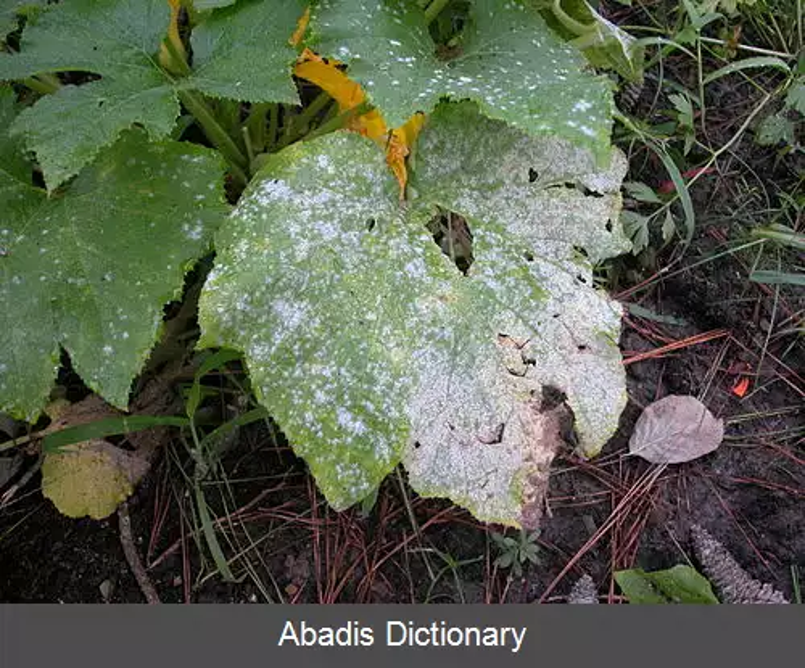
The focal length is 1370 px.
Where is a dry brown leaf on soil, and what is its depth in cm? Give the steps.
Position in the image: (675, 430)
Endpoints: (630, 440), (723, 422)
Apparent size = sqrt((723 - 630)^2 + (440 - 422)^2) = 95 px
True size ≈ 6.7 cm
Depth = focal length * true size / apparent size = 1370 * 6.7 / 95 = 96.6 cm
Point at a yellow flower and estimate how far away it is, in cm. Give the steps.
Position in the image: (367, 119)
Endpoints: (301, 53), (406, 155)
Apparent size = sqrt((406 - 301)^2 + (155 - 53)^2) = 146 px
True size ≈ 9.2 cm
Depth = focal length * true size / apparent size = 1370 * 9.2 / 146 = 86.3 cm
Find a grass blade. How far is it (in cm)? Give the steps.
Position in the image: (747, 66)
Endpoints: (704, 78), (783, 60)
Apparent size = sqrt((783 - 704)^2 + (78 - 60)^2) = 81 px
True size ≈ 6.0 cm
Depth = focal length * true size / apparent size = 1370 * 6.0 / 81 = 101.5 cm
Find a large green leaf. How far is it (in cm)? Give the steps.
Position in the image: (416, 313)
Endpoints: (206, 287), (619, 325)
Apparent size = sqrt((619 - 206)^2 + (325 - 287)^2) = 415 px
True size ≈ 23.9 cm
Depth = focal length * true size / apparent size = 1370 * 23.9 / 415 = 78.9 cm
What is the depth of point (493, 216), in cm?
83.0
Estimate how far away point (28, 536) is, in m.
0.902
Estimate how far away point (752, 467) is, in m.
0.971
